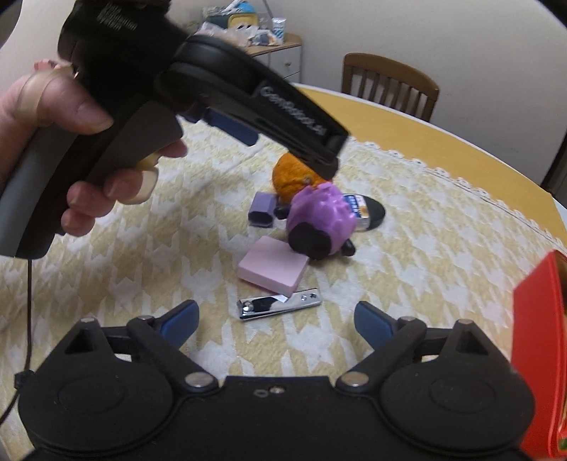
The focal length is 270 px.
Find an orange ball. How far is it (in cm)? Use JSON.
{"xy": [292, 175], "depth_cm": 21.1}
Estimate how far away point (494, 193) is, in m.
0.282
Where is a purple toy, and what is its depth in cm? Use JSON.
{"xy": [321, 221], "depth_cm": 18.1}
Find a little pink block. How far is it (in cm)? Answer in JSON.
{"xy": [272, 266], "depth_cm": 18.5}
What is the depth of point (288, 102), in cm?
9.6
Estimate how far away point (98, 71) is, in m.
0.072
